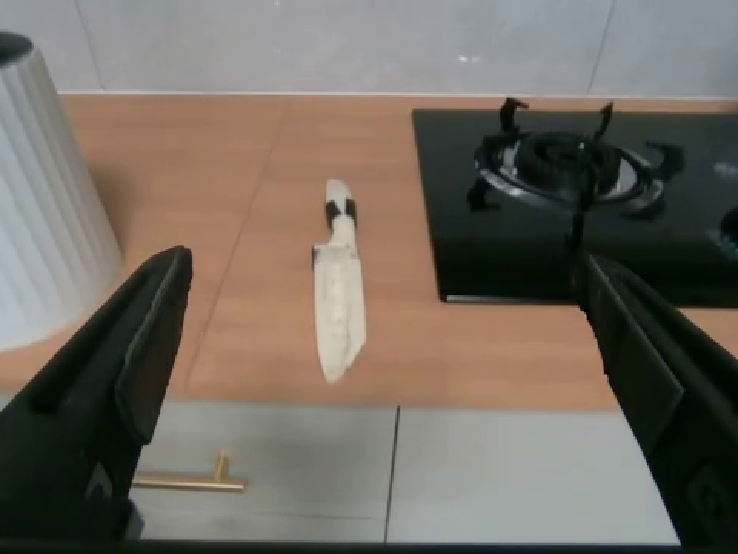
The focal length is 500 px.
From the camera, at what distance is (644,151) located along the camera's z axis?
684 millimetres

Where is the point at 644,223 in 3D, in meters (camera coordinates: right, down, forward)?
(0.299, -0.058, 0.553)

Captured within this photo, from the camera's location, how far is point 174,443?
469 mm

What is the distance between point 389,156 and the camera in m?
0.658

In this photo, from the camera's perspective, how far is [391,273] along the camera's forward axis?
47.5cm

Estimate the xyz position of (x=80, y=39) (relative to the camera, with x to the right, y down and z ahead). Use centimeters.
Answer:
(-46.8, -38.7, 78.8)

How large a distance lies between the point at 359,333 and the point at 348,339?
0.038 feet

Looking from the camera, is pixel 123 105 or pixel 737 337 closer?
pixel 737 337

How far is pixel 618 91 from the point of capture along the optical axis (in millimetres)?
862

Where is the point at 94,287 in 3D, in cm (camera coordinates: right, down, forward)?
(-23.4, 0.8, 41.7)

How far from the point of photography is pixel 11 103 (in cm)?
31.2

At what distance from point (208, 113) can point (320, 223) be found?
34.4 cm

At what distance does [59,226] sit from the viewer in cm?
37.1

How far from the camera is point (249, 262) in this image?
0.480 meters

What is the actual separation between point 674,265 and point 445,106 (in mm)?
447

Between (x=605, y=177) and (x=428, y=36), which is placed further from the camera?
(x=428, y=36)

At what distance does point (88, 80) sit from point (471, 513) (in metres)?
0.877

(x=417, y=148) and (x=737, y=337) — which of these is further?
(x=417, y=148)

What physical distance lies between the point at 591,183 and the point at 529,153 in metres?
0.082

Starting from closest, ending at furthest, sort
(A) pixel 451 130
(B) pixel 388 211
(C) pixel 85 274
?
(C) pixel 85 274 < (B) pixel 388 211 < (A) pixel 451 130

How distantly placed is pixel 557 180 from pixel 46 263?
0.530 metres

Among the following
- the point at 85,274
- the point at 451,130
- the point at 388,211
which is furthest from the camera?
the point at 451,130

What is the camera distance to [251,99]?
0.797 m
